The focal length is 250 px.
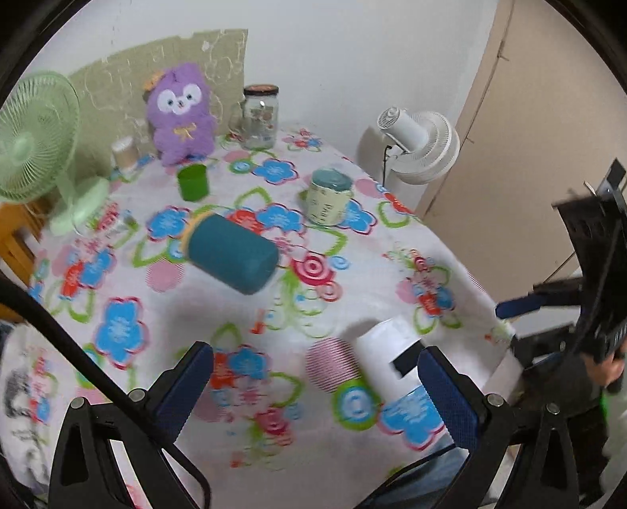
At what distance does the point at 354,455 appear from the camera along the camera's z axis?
17.5cm

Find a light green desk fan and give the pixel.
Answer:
(29, 144)

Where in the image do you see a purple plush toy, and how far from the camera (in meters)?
(181, 112), 0.373 meters

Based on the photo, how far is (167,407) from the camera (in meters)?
0.061

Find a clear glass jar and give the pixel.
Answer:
(260, 116)

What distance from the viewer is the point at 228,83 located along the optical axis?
18.03 inches

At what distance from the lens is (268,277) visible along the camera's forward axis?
0.277 metres

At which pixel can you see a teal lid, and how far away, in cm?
(332, 178), 32.8 cm

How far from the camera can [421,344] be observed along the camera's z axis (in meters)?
0.204

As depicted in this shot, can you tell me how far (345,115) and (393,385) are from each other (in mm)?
790

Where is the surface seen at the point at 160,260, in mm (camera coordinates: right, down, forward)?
(-209, 4, 287)

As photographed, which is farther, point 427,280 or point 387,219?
point 387,219

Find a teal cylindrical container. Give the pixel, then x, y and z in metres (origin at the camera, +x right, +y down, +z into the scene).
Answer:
(232, 255), at (-0.085, 0.000, 0.249)

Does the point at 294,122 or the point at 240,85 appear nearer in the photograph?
the point at 240,85

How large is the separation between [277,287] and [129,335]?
19.4cm

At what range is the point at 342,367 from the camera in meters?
0.236

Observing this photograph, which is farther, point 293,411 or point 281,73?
point 281,73

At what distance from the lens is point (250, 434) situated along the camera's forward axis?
17.8 centimetres

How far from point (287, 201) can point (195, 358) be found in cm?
33.2

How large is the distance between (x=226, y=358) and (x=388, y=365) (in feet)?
0.530

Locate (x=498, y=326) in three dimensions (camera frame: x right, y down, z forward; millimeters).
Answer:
(293, 107, 292)

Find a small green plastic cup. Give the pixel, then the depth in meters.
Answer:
[192,182], 0.342 meters

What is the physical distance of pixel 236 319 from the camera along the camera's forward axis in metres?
0.254
